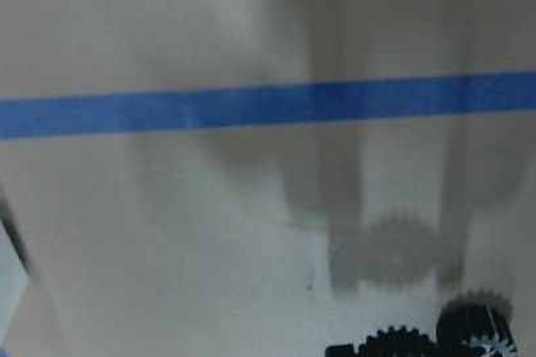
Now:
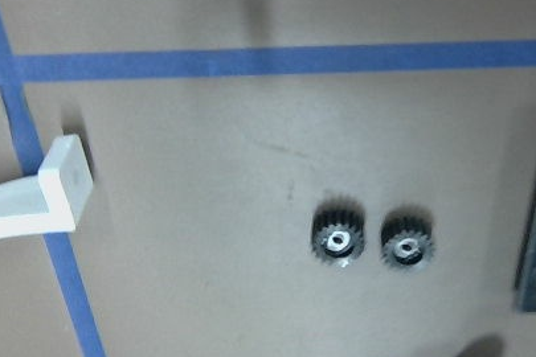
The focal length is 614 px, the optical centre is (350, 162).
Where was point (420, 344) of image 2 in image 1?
out of view
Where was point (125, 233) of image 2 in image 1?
[80, 339]
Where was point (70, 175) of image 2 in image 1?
out of view
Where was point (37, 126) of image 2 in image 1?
out of view
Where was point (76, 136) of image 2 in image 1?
out of view
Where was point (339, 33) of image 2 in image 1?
[378, 61]
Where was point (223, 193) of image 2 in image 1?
[213, 285]
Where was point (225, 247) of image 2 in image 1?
[220, 353]
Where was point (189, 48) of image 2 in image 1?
[153, 88]
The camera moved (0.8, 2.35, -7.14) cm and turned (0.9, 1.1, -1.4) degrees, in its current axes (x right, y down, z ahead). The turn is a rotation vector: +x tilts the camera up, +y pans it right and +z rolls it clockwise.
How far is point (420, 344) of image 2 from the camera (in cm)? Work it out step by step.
Same point in image 1: out of view, so can't triangulate
Depth by eye: about 28.3 cm
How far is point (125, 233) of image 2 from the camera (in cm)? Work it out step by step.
Same point in image 1: (80, 339)
Lens distortion: small
Without the rotation = (80, 339) rotated by (-0.9, -1.1, 1.4) degrees = (60, 344)
Disparity in y = 344 - 233 = 111 px
Pixels from centre = 344 - 162 = 182 px
Depth = (focal length * move down - pixels from centre * move ahead) / disparity = (614 * 2.35 - 182 * (-7.14)) / 111 = (1442.9 - (-1299.48)) / 111 = 2742.38 / 111 = 24.7 cm
